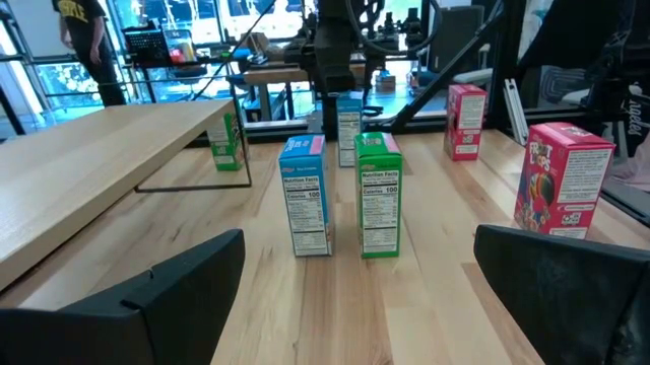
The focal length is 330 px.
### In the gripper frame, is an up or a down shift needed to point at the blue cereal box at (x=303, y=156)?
down

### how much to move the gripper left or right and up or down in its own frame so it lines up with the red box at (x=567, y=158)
right 22.4cm, down 2.8cm

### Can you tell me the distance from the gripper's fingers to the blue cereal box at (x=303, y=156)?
roughly 23.5cm

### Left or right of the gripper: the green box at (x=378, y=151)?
right

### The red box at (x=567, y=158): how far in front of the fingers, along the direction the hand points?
roughly 21.4cm

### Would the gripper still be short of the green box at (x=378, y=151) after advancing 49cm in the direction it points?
no

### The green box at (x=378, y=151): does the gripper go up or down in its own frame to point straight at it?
down

